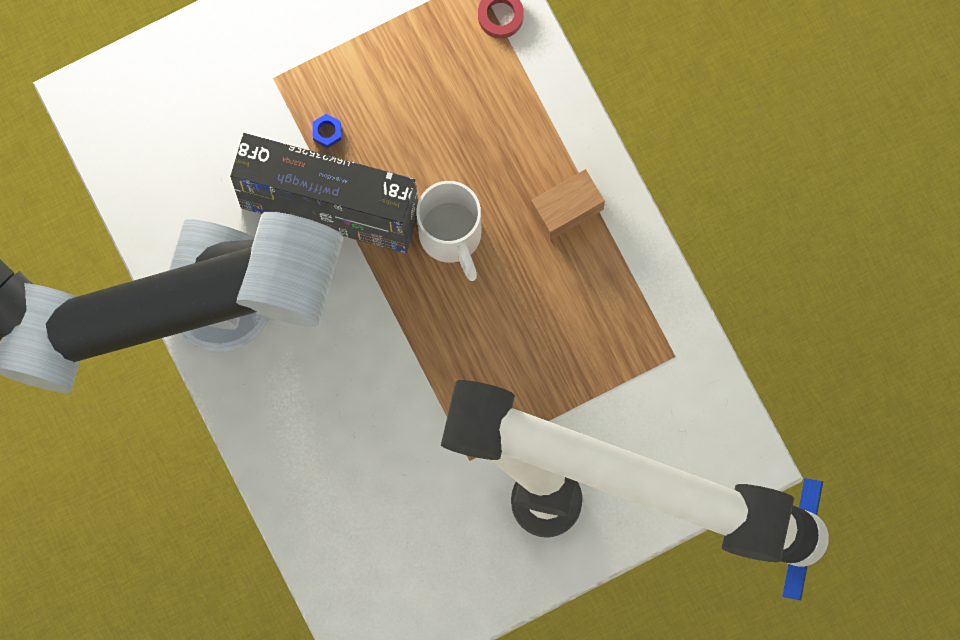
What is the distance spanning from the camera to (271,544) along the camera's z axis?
414.6cm

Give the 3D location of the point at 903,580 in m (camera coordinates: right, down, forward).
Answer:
(0.560, 0.344, 4.887)

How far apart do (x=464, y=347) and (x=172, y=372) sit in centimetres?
85.8

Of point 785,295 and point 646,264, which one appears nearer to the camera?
point 646,264

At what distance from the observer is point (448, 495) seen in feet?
13.629

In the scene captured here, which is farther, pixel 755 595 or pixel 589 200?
pixel 755 595

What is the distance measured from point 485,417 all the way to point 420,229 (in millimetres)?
517

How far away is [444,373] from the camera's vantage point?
4178 millimetres

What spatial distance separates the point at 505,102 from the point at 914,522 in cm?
100.6

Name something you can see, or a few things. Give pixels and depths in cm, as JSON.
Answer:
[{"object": "box", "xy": [326, 191], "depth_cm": 404.5}, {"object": "nut", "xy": [321, 122], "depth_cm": 421.6}]

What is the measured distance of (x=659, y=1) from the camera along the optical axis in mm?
5032

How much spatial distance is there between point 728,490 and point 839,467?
123.5 cm

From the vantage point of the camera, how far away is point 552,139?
13.866 ft

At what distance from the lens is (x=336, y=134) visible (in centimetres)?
421.2

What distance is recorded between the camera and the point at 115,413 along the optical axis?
4935 millimetres

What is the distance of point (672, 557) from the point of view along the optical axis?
4895 millimetres

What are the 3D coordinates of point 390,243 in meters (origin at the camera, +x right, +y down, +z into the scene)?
(-0.101, -0.086, 4.170)

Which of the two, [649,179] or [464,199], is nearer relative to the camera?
[464,199]
